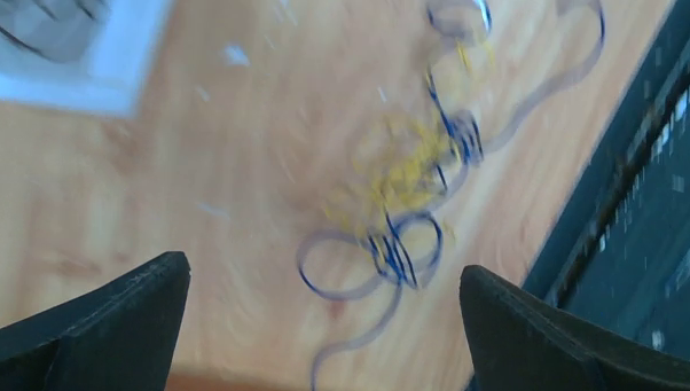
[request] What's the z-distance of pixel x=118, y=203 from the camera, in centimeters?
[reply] I'd estimate 29.4 centimeters.
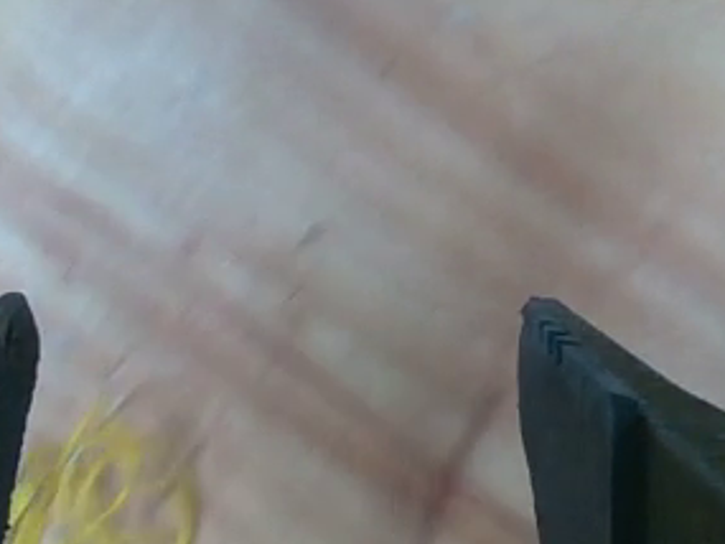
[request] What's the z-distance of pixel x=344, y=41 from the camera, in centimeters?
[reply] I'd estimate 20.0 centimeters.
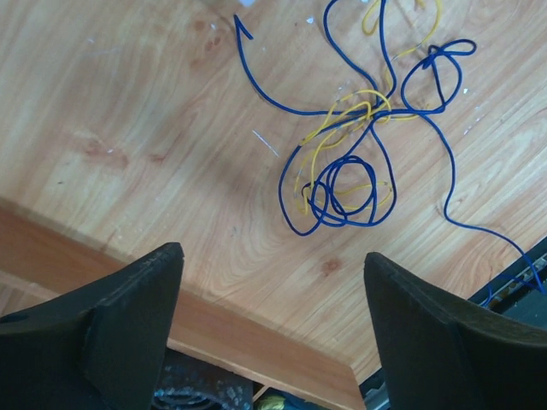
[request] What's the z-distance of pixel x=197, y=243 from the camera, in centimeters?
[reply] I'd estimate 25.1 centimeters.
